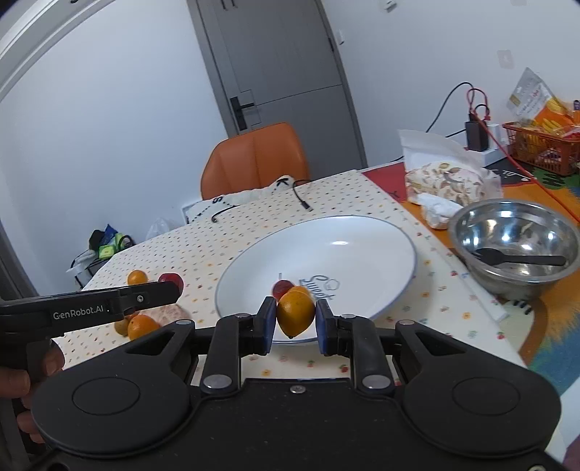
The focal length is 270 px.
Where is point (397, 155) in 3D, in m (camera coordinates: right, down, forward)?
(0.547, -0.457, 1.367)

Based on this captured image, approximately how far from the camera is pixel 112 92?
1.372 m

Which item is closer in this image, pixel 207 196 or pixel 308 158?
pixel 207 196

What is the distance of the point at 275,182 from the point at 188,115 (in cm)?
109.1

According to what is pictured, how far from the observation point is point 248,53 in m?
1.453

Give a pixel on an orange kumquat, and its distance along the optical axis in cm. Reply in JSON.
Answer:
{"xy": [295, 313], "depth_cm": 12.2}

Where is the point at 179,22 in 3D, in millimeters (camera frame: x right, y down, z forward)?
(-809, -1473, 1263)

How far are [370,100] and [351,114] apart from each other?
31.8cm

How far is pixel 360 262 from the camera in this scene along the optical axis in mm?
296

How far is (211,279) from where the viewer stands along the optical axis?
373 millimetres

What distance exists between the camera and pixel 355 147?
6.013 ft

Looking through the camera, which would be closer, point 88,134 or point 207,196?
point 207,196

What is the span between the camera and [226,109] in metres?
1.593

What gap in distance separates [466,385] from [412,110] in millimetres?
1259

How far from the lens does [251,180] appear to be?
3.500ft

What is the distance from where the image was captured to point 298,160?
907 millimetres

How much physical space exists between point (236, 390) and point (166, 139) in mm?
1926

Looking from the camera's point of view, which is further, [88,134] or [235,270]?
[88,134]
